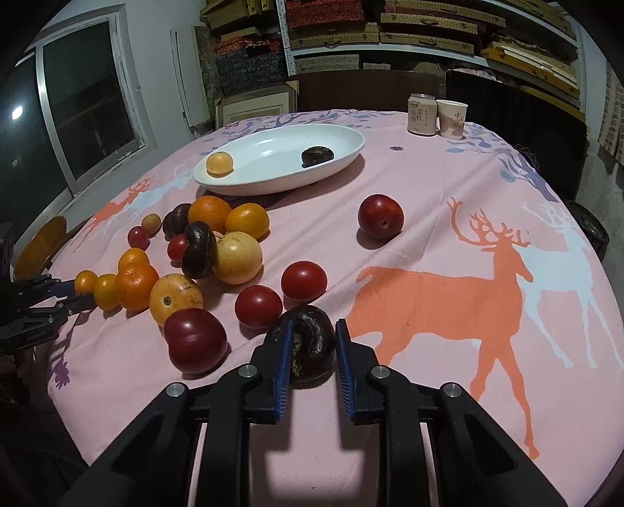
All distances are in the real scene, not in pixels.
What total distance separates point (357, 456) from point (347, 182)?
272 millimetres

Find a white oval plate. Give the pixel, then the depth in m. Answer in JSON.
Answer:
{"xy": [343, 156], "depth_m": 0.249}

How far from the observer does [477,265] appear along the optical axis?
16.6 centimetres

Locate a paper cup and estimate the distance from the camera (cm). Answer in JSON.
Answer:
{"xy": [451, 119], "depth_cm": 37.2}

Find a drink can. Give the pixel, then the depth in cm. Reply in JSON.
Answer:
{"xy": [421, 115], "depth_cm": 38.8}

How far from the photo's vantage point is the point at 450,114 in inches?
14.33

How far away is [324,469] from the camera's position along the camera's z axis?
8.6 centimetres

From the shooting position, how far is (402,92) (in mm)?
1005

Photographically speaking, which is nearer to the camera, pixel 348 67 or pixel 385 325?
pixel 385 325

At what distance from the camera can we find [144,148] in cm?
107.4

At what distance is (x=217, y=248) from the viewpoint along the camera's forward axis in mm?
164

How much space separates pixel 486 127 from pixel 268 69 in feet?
4.590

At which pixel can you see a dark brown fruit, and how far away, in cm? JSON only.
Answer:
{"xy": [312, 350], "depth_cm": 11.5}

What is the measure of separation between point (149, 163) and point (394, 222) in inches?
61.56

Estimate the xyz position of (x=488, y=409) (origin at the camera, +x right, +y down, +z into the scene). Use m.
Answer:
(0.098, 0.080, 0.089)

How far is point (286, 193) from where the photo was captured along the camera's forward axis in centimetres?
27.6

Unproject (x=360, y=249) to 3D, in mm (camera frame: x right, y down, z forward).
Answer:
(38, -14, 195)

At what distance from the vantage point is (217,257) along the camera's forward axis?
0.164 metres

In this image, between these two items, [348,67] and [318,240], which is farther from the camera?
[348,67]

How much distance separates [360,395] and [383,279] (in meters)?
0.105

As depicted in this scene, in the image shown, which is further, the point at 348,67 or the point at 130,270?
the point at 348,67
